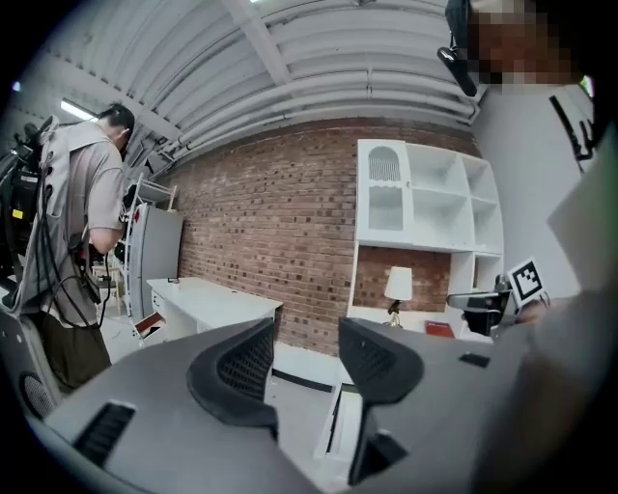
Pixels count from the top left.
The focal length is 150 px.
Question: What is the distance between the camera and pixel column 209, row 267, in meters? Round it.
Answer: 1.4 metres

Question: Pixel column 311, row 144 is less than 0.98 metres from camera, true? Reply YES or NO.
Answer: NO

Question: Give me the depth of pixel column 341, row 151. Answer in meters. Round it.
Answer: 1.1 metres

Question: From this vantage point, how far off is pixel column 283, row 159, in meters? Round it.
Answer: 1.3 metres

